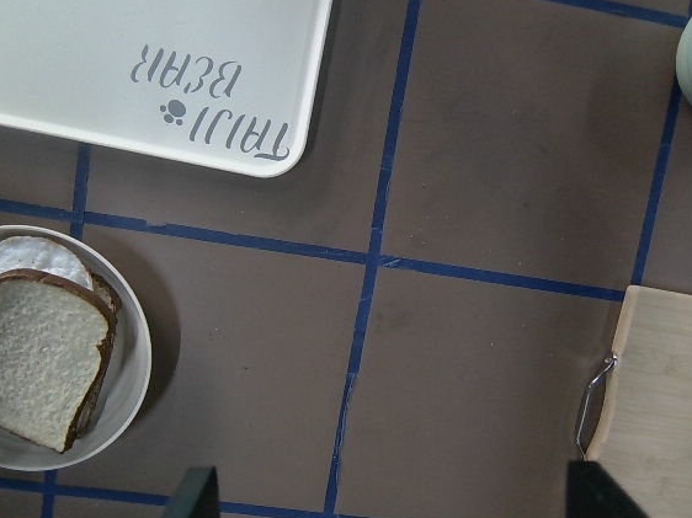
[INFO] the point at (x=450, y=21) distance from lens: 0.468 meters
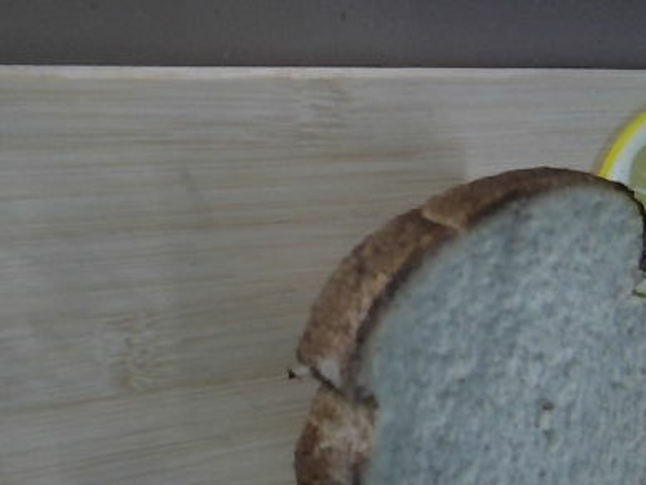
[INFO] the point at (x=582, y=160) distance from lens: 0.228 meters
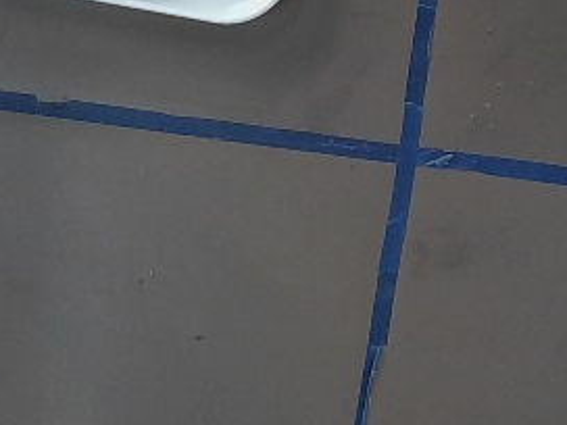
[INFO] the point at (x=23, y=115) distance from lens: 0.491 meters
